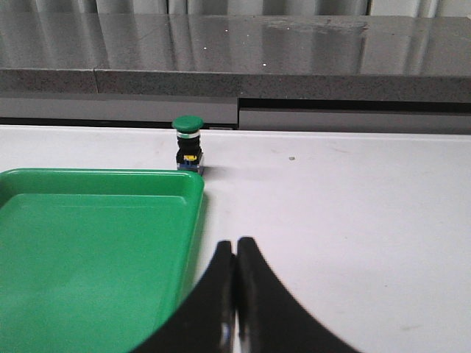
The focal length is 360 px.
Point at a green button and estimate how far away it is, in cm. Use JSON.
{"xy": [187, 124], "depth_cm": 43.5}
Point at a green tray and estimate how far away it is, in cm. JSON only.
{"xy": [98, 244], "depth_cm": 36.7}
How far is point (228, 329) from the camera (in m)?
0.068
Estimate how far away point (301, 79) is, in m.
0.545
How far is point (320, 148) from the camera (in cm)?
54.4
